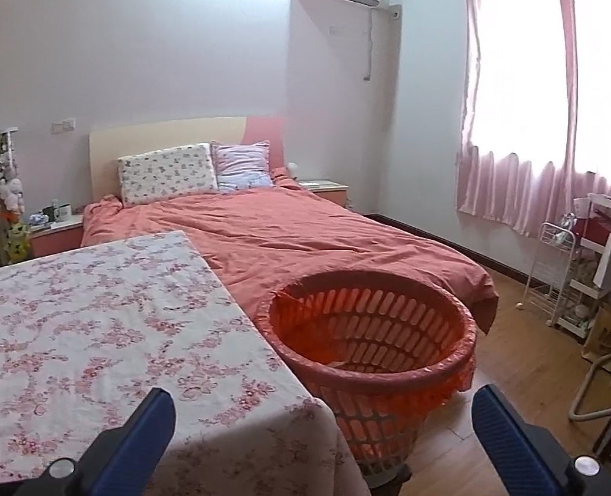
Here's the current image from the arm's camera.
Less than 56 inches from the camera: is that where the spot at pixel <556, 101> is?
No

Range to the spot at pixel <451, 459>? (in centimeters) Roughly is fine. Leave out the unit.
96

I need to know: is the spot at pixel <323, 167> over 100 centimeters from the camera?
Yes

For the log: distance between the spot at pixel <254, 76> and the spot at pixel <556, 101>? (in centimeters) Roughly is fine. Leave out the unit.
222

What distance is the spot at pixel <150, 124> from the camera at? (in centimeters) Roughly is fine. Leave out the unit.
233

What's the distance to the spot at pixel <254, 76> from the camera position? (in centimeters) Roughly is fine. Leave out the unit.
267

